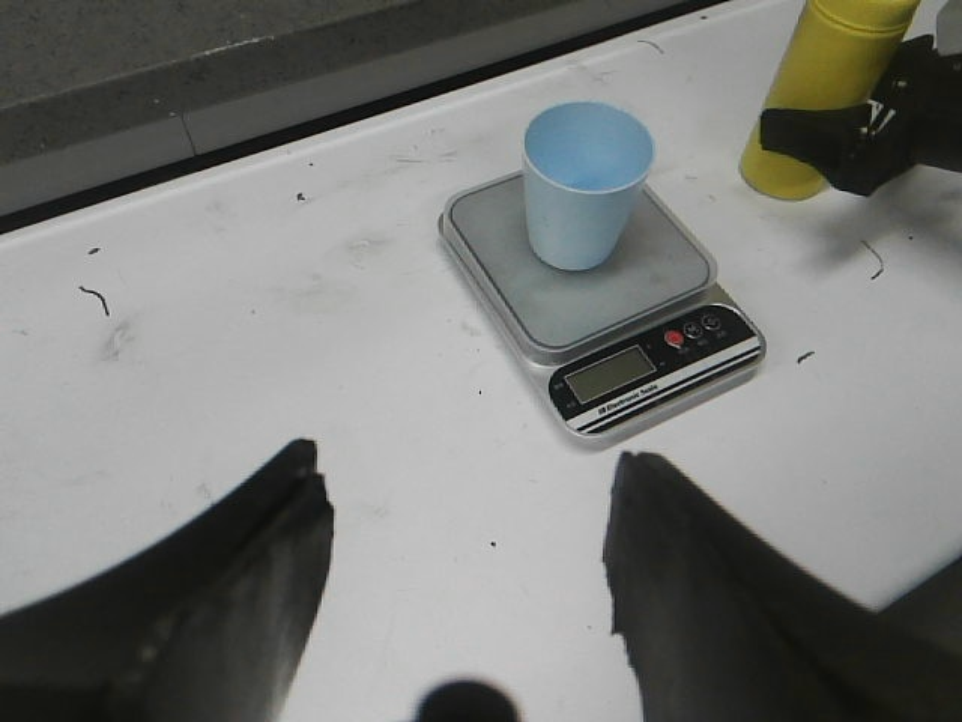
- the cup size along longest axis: 98 mm
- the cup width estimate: 66 mm
